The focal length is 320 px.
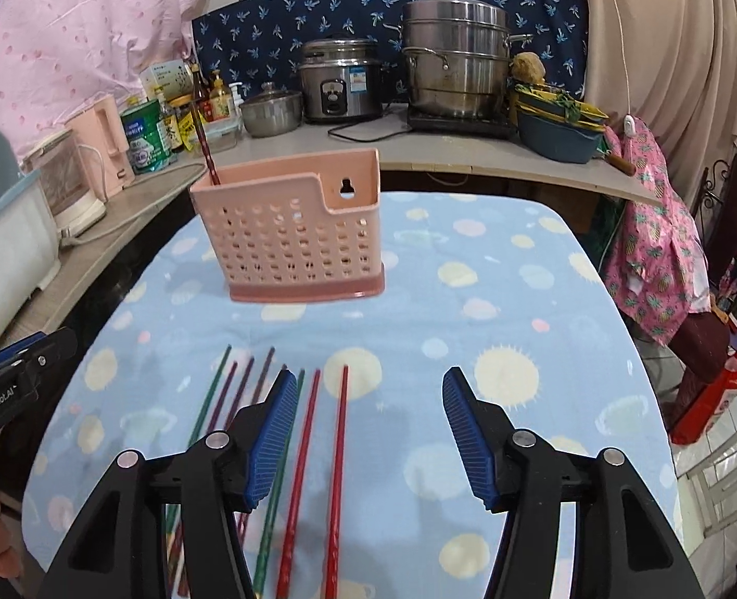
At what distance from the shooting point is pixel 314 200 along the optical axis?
0.274 metres

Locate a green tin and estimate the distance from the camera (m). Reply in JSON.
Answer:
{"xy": [142, 138], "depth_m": 0.627}

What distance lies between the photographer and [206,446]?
0.230ft

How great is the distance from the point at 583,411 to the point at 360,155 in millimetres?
324

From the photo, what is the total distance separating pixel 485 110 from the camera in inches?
26.41

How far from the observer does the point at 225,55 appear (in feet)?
2.911

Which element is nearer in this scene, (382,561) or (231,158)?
(382,561)

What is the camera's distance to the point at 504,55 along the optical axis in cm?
56.4

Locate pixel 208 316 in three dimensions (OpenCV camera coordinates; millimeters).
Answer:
(-189, 20, 347)

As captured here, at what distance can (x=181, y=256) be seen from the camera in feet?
1.465

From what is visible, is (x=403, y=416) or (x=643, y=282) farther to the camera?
(x=643, y=282)

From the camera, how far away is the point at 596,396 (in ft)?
0.766

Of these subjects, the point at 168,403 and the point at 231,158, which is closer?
the point at 168,403

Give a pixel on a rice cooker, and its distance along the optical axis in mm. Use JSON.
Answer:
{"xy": [340, 83], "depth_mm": 719}

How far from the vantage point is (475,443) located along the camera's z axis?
7.9cm

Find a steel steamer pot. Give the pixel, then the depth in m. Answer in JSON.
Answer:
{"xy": [454, 57], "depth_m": 0.559}

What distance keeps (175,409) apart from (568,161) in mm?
851

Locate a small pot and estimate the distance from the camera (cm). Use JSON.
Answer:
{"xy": [270, 114], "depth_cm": 75.0}

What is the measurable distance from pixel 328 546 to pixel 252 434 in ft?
0.541

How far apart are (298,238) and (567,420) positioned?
0.297m

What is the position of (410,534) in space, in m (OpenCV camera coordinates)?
(0.029, 0.163, 0.179)
